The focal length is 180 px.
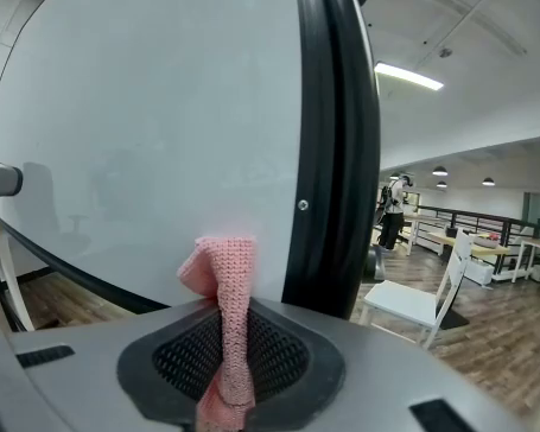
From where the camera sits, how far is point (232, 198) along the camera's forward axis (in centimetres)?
11.3

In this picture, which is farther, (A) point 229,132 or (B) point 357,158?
(A) point 229,132

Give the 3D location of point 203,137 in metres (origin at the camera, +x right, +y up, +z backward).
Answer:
(-0.044, 0.055, -0.112)

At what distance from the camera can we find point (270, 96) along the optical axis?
0.319 ft

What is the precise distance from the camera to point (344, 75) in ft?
0.27

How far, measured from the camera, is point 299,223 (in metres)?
0.10

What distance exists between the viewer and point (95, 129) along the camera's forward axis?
4.29 inches

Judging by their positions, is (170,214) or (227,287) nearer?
(227,287)

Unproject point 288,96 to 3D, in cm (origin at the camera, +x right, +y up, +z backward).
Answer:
(1.3, 7.1, -9.7)

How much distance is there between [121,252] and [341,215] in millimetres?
161

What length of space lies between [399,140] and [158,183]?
5.81 meters

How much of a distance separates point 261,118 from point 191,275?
4.04 inches

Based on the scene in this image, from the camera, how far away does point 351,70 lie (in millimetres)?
81

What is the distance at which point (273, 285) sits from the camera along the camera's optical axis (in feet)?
0.38

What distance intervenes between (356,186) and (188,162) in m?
0.10

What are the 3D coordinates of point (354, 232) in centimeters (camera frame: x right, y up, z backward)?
(4.4, -0.8, -9.1)

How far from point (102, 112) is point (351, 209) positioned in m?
0.21

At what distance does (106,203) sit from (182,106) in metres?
0.10

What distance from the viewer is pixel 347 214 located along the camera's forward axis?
0.299 feet

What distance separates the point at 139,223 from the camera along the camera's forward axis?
0.12m
